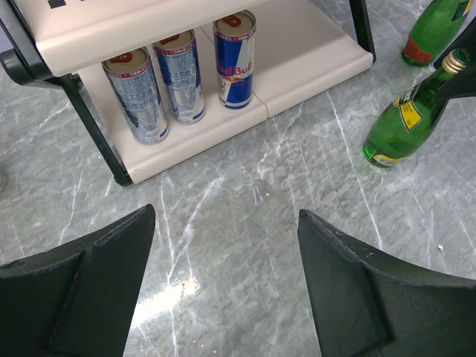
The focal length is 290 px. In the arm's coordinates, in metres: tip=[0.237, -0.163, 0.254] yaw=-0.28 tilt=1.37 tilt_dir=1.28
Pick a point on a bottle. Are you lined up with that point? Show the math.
Bottle: pixel (409, 120)
Where the gripper would land, going straight down: (224, 286)
Offset right in the picture ≈ 0.219 m
Offset up in the picture ≈ 0.178 m
Picture right, in the arm's axes = (cos(yaw), sin(yaw)) = (cos(-0.28), sin(-0.28)) = (0.961, -0.276)
Picture up, in the arm's axes = (-sin(yaw), cos(yaw)) = (0.276, 0.961)
Move = offset right * picture right + offset up * picture up = 0.219 * (0.961, -0.276) + 0.178 * (0.276, 0.961) = (0.260, 0.111) m
Target = tip + move = (0.237, -0.163) + (0.260, 0.111) = (0.497, -0.052) m
Length of the move = sqrt(0.260^2 + 0.111^2) = 0.283 m
Lined up (within 0.02 m)? 0.283 >= 0.02, so no
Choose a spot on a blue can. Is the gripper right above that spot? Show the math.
Blue can: pixel (235, 30)
Where the gripper would land, going straight down: (224, 286)
Offset right in the picture ≈ 0.004 m
Offset up in the picture ≈ 0.262 m
Picture right, in the arm's axes = (cos(yaw), sin(yaw)) = (cos(-0.28), sin(-0.28)) = (0.961, -0.276)
Picture up, in the arm's axes = (-sin(yaw), cos(yaw)) = (0.276, 0.961)
Move = offset right * picture right + offset up * picture up = 0.004 * (0.961, -0.276) + 0.262 * (0.276, 0.961) = (0.076, 0.251) m
Target = tip + move = (0.237, -0.163) + (0.076, 0.251) = (0.313, 0.088) m
Length of the move = sqrt(0.076^2 + 0.251^2) = 0.262 m
Lined up (within 0.02 m)? 0.262 >= 0.02, so no
